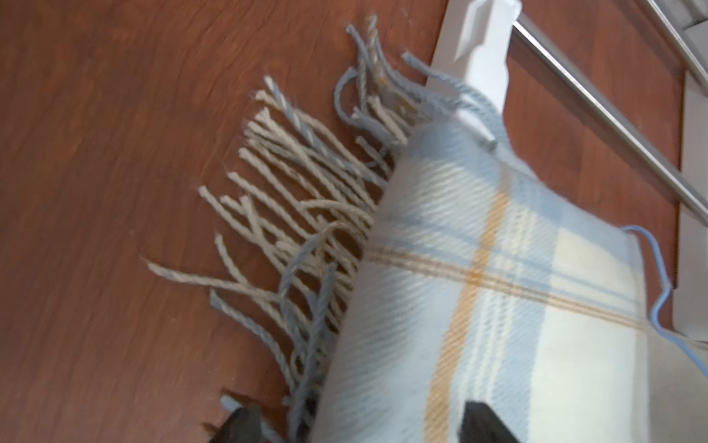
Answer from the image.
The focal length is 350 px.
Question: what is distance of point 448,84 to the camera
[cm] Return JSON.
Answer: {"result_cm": 19.7}

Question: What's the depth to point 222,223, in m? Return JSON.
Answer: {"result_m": 0.167}

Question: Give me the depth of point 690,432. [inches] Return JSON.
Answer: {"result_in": 13.4}

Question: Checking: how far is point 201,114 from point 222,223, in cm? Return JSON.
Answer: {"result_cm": 4.9}

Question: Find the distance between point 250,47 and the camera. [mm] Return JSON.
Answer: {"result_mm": 180}

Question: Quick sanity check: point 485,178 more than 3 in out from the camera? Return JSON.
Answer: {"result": true}

